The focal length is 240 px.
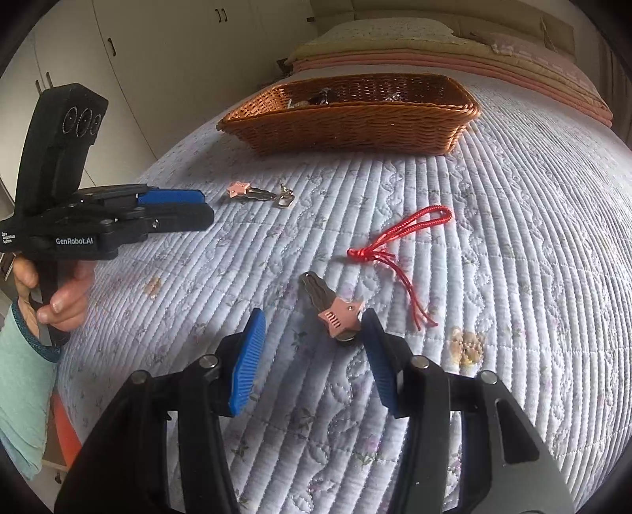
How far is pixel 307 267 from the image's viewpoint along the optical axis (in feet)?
0.53

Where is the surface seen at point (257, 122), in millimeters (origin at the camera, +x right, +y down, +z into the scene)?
(-59, -137, 217)

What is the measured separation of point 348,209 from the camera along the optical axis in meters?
0.19

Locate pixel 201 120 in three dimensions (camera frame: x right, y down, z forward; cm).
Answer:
(-69.0, -82.7, 119.1)

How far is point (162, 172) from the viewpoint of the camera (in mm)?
370

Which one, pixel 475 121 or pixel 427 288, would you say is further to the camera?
pixel 475 121

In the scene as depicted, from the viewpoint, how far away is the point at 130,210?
0.371 feet

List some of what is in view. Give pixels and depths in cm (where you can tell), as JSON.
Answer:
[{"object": "pink star hair clip", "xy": [259, 192], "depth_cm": 22.5}, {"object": "red cord", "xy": [361, 254]}, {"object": "brown wicker basket", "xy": [355, 126], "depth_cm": 20.7}]

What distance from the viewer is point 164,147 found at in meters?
1.03

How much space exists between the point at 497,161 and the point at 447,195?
11.0 centimetres

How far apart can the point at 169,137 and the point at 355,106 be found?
1300 mm

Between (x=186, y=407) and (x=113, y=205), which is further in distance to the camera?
(x=113, y=205)

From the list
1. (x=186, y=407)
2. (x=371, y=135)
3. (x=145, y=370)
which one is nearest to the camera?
(x=186, y=407)

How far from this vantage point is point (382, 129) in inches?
7.95

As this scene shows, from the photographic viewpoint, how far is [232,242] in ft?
0.64

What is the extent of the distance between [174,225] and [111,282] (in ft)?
0.51

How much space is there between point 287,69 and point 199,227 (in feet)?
6.96

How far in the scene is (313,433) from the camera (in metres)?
0.09
